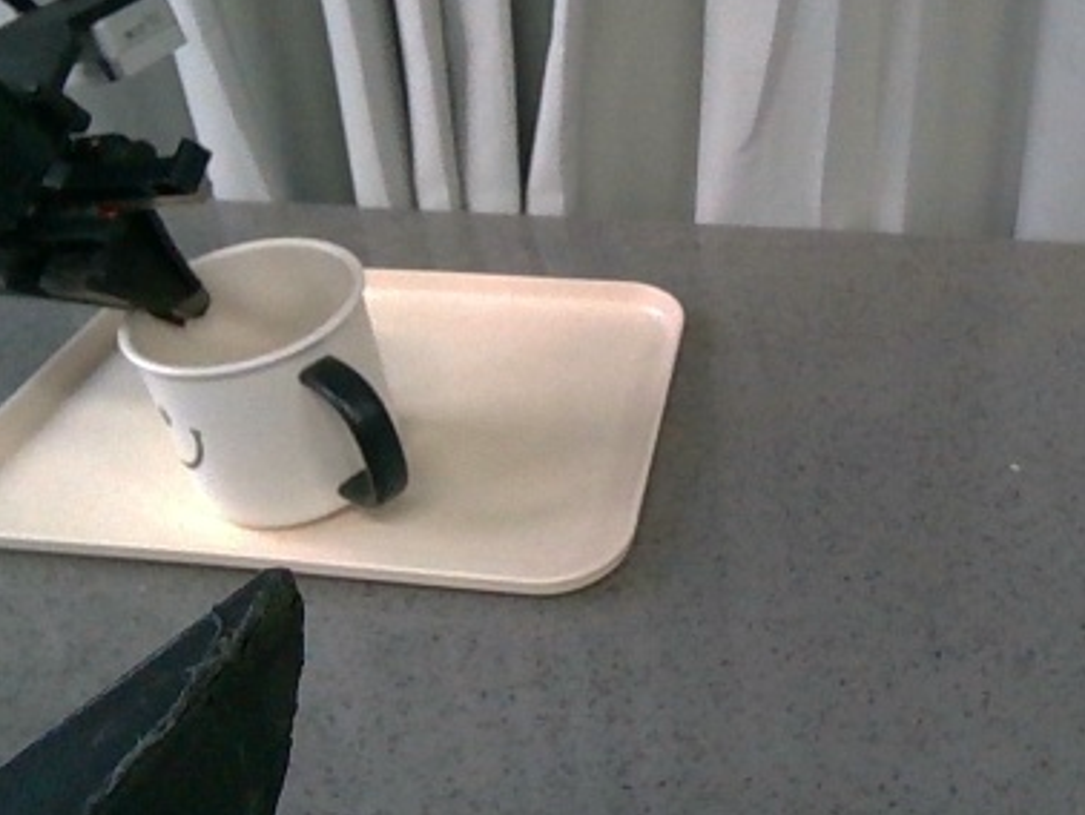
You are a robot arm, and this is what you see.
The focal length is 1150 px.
The mug at (x=265, y=383) sits 16.3 inches from the camera.
The longest side of the mug at (x=265, y=383) is approximately 4.7 inches.
In the real scene, the handle at (x=334, y=380) and the mug at (x=265, y=383) are separated by 0.9 inches, point to point.
To fit around the mug at (x=265, y=383), the fingers should spread 3.2 inches.
